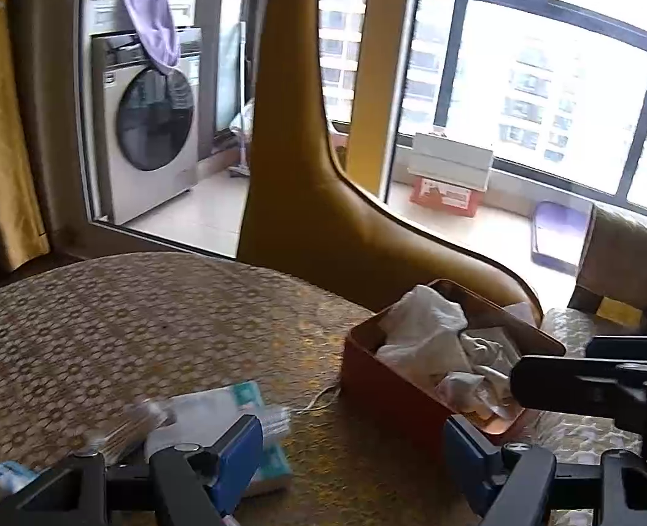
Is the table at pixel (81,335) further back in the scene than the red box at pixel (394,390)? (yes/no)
Yes

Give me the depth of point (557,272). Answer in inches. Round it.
73 in

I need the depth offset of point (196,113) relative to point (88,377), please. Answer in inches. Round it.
66 in

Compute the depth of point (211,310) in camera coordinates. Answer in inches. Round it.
22 in

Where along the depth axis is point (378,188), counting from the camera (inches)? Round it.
42 in

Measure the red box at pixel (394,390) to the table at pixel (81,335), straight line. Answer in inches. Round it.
14 in

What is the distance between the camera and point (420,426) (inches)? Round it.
15 in

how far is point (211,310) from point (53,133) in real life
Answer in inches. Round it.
50 in

